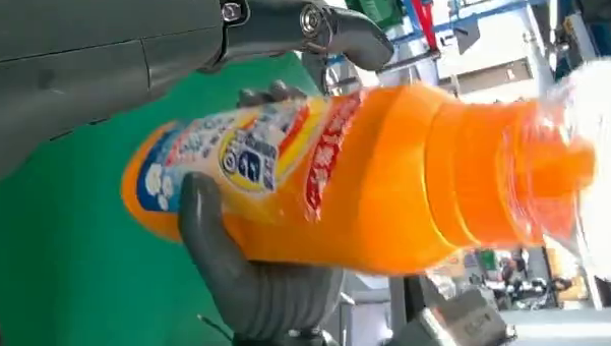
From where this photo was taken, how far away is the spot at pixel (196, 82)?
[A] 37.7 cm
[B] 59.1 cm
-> [B] 59.1 cm
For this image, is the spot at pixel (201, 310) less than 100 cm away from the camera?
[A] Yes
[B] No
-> [A] Yes
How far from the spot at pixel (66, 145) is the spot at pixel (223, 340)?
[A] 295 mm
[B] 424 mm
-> [A] 295 mm
